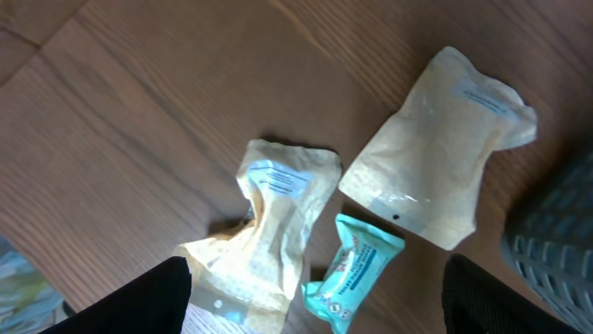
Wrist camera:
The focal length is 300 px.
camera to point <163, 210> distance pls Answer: 14.8 inches
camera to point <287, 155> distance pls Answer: 13.3 inches
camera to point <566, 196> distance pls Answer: 11.6 inches
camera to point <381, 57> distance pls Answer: 14.9 inches
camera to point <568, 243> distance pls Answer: 9.7 inches
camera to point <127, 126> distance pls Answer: 15.1 inches
